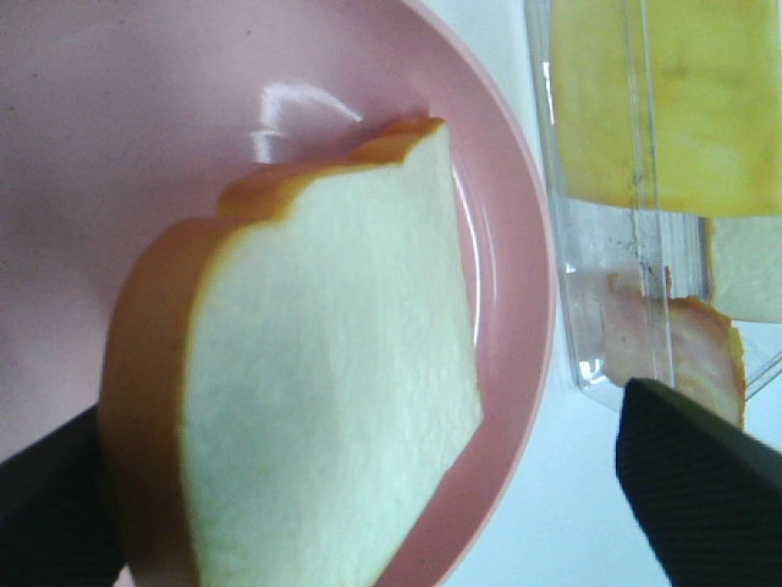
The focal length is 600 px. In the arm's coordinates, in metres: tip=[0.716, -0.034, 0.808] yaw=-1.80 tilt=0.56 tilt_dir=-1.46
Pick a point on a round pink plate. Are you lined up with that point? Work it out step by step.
Round pink plate: at (295, 110)
Going straight down, the gripper lands at: (255, 327)
Gap right in the picture ~ 0.013 m
Gap up in the picture ~ 0.066 m
Picture right, in the arm's axes = (cos(yaw), sin(yaw)) = (cos(-1.80), sin(-1.80)) = (-0.227, -0.974)
Picture up, in the arm's axes = (-sin(yaw), cos(yaw)) = (0.974, -0.227)
Move = gap right * picture right + gap up * picture up = 0.013 * (-0.227, -0.974) + 0.066 * (0.974, -0.227) = (0.061, -0.028) m
Target = tip + move = (0.716, -0.034) + (0.061, -0.028) = (0.777, -0.062) m
Length of the move = sqrt(0.061**2 + (-0.028)**2) = 0.067 m
Lined up (within 0.02 m)? 0.067 >= 0.02, so no
